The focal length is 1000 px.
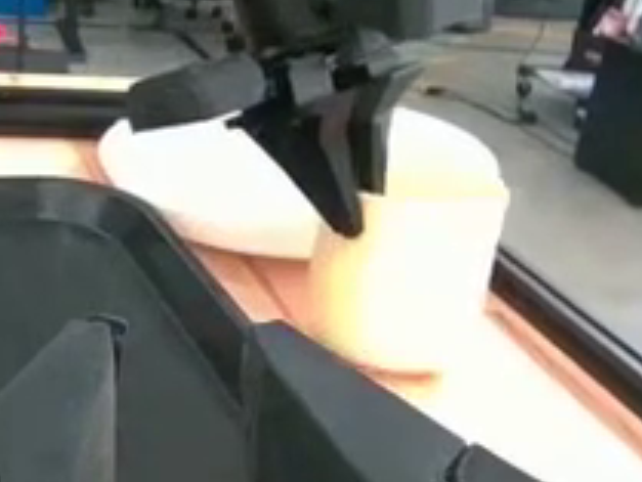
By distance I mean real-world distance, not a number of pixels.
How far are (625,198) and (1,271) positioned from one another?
2.97 meters

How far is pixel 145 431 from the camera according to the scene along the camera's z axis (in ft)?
1.35

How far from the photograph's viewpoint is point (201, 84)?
0.42 meters

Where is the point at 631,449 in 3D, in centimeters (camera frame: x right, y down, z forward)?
(13.0, 9.0, 47.4)

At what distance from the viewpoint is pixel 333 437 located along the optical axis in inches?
3.15

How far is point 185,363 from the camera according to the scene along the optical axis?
0.47 m

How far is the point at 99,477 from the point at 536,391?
1.452 feet

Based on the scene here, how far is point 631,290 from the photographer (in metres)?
2.62

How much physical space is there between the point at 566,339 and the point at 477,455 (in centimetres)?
49.0

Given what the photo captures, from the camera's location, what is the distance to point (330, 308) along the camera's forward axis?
500 millimetres

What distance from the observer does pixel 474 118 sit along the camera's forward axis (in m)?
3.89

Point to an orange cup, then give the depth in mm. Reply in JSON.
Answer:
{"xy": [413, 256], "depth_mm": 473}

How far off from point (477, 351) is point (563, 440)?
7.6 centimetres

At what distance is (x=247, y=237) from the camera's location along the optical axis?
0.58m

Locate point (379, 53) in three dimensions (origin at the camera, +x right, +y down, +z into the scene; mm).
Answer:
(23, -80, 438)

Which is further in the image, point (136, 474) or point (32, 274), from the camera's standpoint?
point (32, 274)
